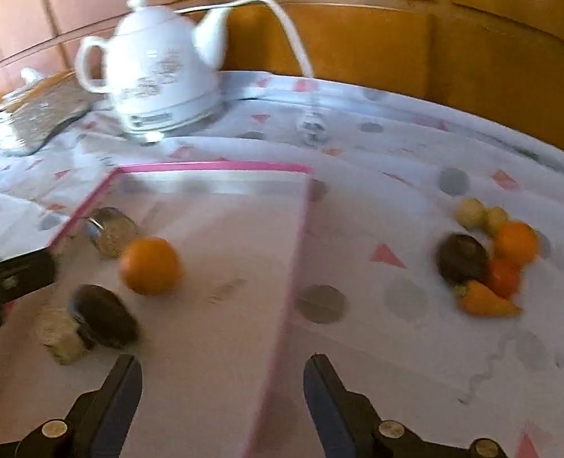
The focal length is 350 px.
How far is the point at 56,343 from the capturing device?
0.544 feet

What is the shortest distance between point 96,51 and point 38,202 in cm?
44.9

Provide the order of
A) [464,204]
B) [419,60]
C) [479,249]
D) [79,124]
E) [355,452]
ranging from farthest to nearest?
[79,124] → [419,60] → [464,204] → [479,249] → [355,452]

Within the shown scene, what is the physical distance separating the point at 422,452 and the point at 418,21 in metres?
0.449

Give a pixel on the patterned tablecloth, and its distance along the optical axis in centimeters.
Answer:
(428, 371), 17.8 centimeters

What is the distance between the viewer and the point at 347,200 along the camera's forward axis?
291 millimetres

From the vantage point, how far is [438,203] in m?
0.287

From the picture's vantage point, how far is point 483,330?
197mm

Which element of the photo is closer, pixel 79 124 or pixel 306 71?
pixel 306 71

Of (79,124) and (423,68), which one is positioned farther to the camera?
(79,124)

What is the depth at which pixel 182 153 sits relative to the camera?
355 mm

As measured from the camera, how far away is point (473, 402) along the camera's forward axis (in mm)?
161

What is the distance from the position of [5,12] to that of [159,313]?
100.5 centimetres

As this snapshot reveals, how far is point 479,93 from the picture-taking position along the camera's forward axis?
37.3cm

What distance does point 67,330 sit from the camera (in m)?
0.171

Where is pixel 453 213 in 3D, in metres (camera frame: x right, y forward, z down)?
(0.151, 0.279, -0.016)

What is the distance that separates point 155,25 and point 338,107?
0.825ft

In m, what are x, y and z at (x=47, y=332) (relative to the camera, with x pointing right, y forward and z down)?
(-0.141, 0.169, 0.061)
